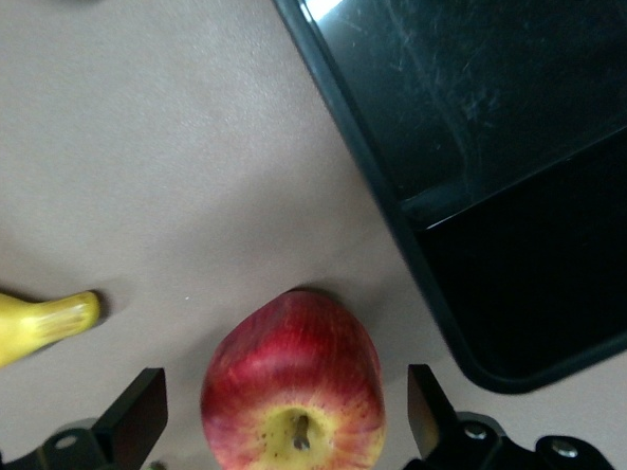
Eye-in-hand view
left-right and up-down from the tool axis to the banana:
117 millimetres to the left, 17 millimetres up
range to the banana:
170 millimetres
